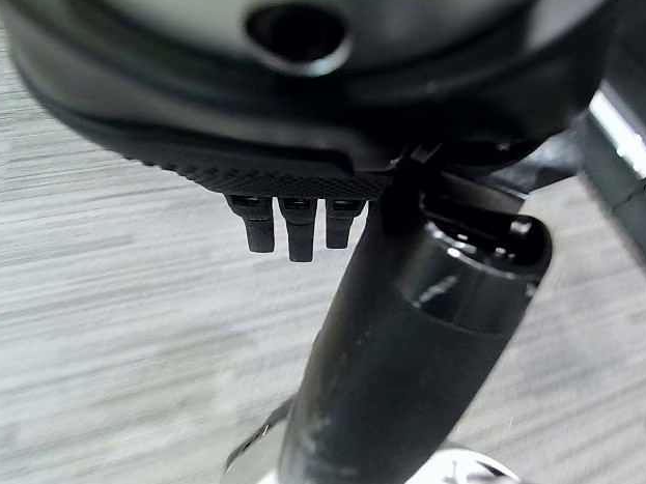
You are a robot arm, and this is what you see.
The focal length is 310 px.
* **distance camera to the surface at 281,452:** 12.8 cm
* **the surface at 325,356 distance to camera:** 9.1 cm
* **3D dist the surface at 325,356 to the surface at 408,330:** 3.2 cm
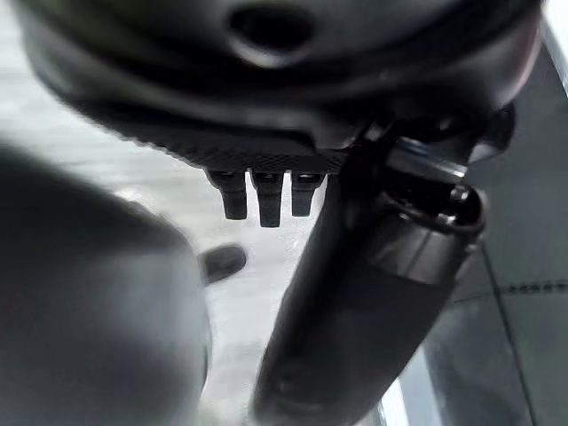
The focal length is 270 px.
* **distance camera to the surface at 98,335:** 9.8 cm
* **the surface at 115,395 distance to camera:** 10.2 cm
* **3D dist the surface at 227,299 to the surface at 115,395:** 47.2 cm
